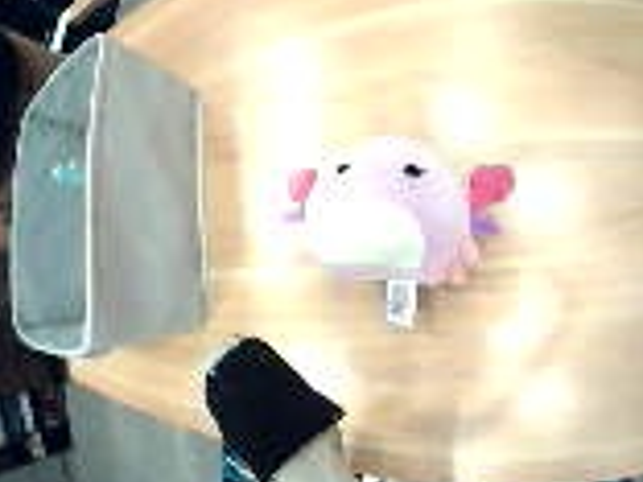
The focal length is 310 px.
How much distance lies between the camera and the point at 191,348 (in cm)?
35.4

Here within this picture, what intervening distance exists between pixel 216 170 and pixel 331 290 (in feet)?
0.657

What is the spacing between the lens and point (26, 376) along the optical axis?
1408mm

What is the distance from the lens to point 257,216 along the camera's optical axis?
33.5 cm

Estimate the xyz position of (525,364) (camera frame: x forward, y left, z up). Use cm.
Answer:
(23.8, -18.2, -10.1)

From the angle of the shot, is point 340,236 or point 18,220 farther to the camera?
point 18,220

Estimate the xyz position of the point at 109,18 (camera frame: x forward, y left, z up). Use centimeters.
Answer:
(188.6, 167.5, 197.5)

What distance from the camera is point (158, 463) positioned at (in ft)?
4.280

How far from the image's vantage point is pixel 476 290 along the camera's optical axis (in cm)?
25.9

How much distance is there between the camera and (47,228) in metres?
0.330

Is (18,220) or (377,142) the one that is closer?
(377,142)

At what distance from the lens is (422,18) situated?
0.286 metres

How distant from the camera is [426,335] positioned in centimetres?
26.9

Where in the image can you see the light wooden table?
[587,63]

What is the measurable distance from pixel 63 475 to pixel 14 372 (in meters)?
1.253

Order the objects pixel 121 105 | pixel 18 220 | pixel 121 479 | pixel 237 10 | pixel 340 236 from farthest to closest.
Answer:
1. pixel 121 479
2. pixel 237 10
3. pixel 18 220
4. pixel 121 105
5. pixel 340 236

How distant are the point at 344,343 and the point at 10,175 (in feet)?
2.299

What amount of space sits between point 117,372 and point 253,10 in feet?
1.934

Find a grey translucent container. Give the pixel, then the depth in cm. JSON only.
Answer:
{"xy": [113, 187], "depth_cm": 23.6}
